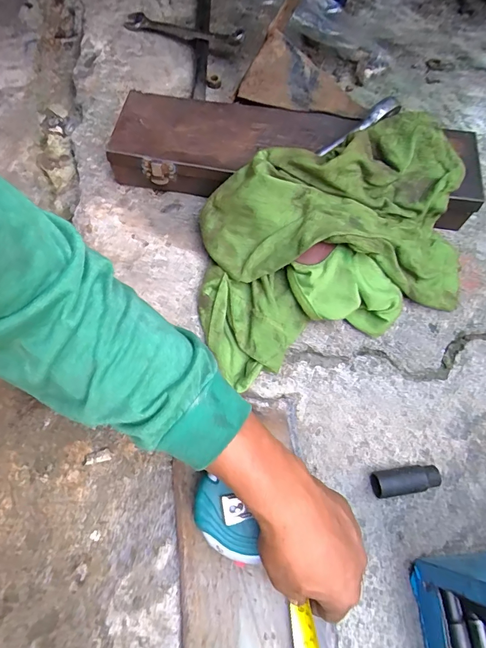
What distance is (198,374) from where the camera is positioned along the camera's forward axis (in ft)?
0.902

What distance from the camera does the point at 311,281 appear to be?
1.230 feet

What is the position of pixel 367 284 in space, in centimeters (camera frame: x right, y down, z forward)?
(12.3, -3.9, 38.2)

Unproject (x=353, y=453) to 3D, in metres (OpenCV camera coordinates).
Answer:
(0.117, 0.137, 0.410)

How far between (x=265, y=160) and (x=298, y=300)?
146mm

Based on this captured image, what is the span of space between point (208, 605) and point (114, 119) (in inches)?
22.54

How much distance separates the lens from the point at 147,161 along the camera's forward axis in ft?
1.393

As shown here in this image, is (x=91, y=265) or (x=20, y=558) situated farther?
(x=20, y=558)

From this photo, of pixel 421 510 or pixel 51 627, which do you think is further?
pixel 421 510

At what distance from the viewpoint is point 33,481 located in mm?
385

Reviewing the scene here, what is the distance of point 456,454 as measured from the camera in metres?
0.416

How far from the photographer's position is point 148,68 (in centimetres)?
54.8

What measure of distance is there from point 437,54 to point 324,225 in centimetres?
47.3

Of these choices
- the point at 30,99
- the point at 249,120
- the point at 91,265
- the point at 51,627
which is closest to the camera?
the point at 91,265

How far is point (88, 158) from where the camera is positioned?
492 millimetres

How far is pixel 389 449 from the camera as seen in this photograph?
41.3cm

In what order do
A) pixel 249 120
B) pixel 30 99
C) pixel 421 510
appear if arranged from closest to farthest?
pixel 421 510, pixel 249 120, pixel 30 99

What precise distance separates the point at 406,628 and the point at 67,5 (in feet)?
3.213

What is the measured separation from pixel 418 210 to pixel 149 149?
0.301 m

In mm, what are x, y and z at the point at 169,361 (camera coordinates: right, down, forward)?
(-52, 27, 274)

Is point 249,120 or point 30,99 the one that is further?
point 30,99

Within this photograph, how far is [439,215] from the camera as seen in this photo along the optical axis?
0.450 meters

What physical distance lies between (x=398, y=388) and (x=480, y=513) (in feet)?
0.480
